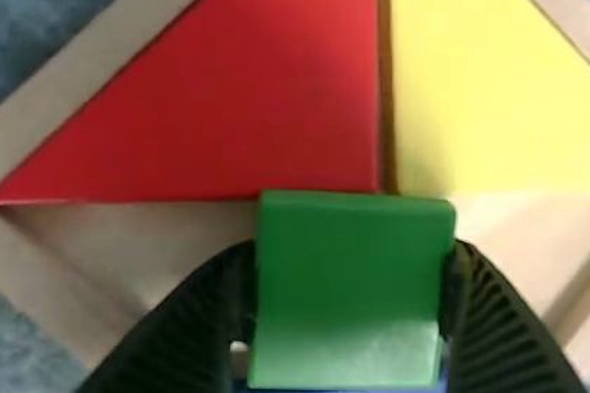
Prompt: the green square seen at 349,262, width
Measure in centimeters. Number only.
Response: 3.3

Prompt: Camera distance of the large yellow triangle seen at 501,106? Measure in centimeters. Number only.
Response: 13.0

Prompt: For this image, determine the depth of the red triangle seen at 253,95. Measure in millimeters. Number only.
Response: 117

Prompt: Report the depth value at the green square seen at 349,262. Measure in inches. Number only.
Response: 4.4

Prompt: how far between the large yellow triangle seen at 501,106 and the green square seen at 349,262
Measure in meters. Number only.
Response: 0.046

